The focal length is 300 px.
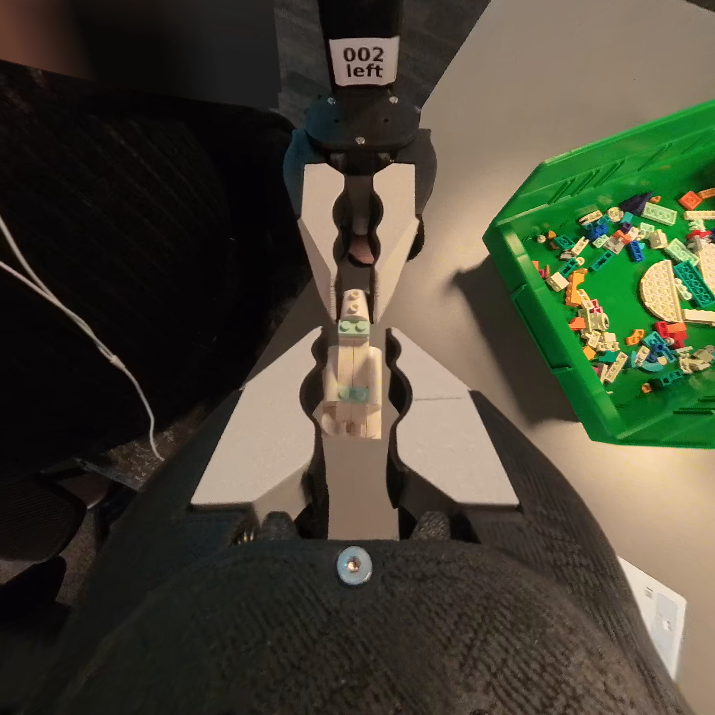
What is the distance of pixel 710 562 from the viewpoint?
0.256 m

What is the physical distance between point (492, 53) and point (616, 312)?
34.1 centimetres

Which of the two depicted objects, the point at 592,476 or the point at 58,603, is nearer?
the point at 592,476

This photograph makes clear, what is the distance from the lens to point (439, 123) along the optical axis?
34.1 cm

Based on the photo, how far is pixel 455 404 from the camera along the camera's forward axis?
0.089 m

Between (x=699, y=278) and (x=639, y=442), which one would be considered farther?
(x=699, y=278)

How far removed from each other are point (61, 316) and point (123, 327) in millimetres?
37

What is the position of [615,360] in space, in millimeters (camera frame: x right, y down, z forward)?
(239, 3, 279)

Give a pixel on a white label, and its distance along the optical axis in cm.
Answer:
(363, 62), 17.8 cm

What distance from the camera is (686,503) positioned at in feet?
0.869

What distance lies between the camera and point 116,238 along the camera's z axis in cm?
19.4

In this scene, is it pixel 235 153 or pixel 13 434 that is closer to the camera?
pixel 13 434

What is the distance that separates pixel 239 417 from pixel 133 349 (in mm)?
203

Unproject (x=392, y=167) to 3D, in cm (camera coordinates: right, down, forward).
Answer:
(2.1, -11.5, 18.1)

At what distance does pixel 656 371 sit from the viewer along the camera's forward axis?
28.4 cm

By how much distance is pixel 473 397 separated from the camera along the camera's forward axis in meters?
0.092

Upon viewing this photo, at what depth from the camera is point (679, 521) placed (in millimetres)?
262

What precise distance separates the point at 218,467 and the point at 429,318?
256 mm
